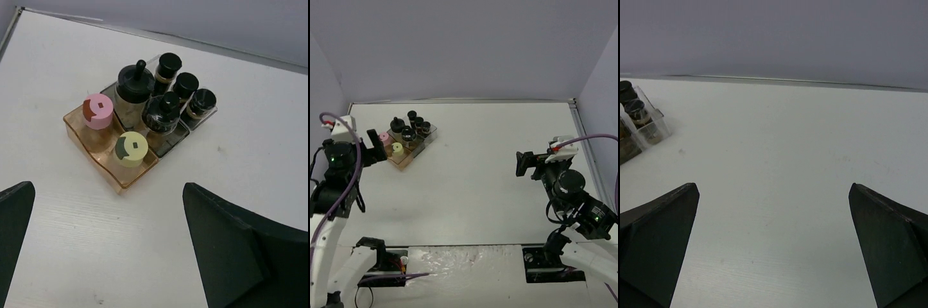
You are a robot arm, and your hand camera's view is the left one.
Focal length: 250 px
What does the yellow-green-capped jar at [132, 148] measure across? Around 4.5 cm
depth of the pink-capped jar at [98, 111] Around 37.8 cm
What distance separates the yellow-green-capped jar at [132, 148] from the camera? Around 35.5 cm
